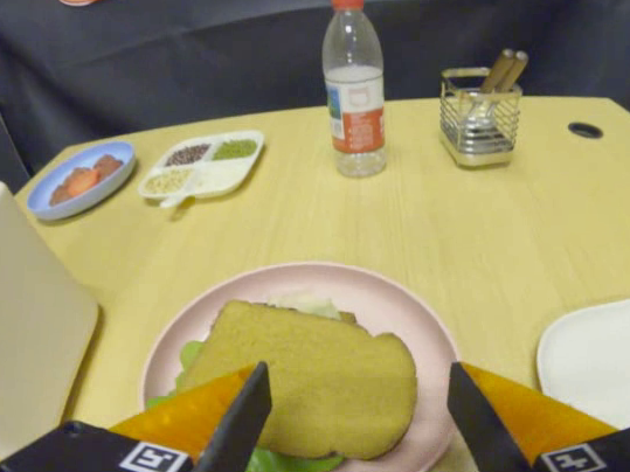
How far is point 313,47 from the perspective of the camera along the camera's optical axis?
644mm

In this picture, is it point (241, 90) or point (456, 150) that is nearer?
point (456, 150)

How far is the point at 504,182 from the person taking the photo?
38.1 centimetres

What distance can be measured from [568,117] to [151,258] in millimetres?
655

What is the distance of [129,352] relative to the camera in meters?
0.282

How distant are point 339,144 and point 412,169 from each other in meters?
0.096

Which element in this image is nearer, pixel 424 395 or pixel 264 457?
pixel 264 457

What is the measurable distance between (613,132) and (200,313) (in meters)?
0.631

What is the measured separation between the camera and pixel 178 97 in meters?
0.721

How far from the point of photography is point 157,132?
66.4 cm

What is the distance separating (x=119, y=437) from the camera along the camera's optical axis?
0.077 m

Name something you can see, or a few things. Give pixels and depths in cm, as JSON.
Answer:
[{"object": "round pink plate", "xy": [422, 328], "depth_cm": 24.5}]

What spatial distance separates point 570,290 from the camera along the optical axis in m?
0.253

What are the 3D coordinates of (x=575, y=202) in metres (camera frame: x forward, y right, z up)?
(0.332, 0.276, 0.037)

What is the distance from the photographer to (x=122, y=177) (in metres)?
0.494

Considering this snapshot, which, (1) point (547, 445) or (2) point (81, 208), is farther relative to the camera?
(2) point (81, 208)

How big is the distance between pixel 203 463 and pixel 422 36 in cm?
76.7

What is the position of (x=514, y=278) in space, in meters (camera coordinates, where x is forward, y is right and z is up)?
(0.279, 0.163, -0.043)
